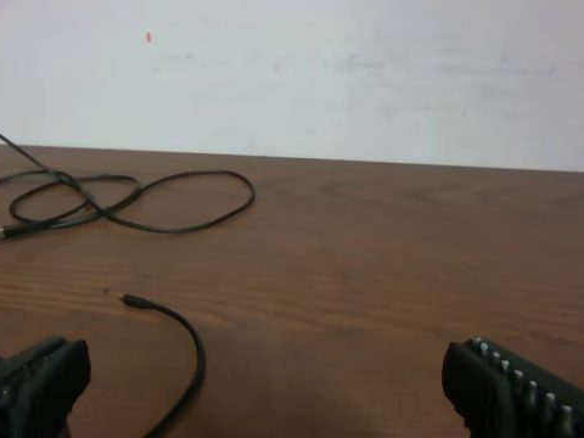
point (144, 122) depth	59.3 centimetres
point (288, 67) depth	55.2 centimetres
point (21, 125) depth	59.9 centimetres
point (68, 178) depth	51.5 centimetres
point (548, 354) depth	31.5 centimetres
point (498, 198) depth	53.6 centimetres
range point (498, 198) to point (68, 178)	57.4 centimetres
distance camera to point (257, 105)	57.8 centimetres
